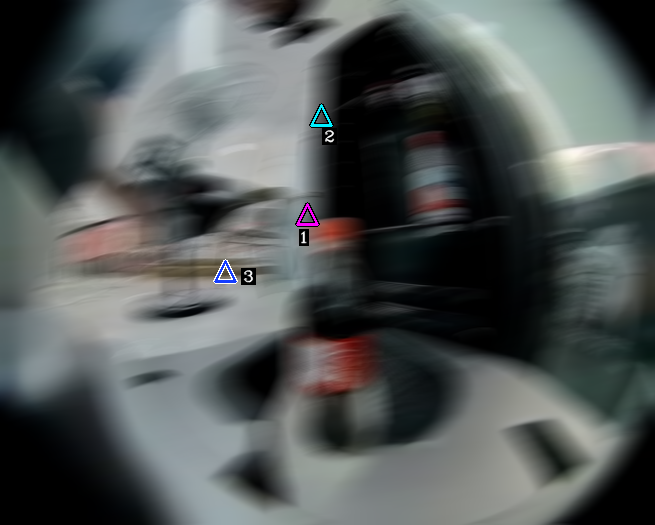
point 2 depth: 34.9 cm
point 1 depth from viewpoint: 160.4 cm
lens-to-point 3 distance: 170.4 cm
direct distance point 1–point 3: 124.5 cm
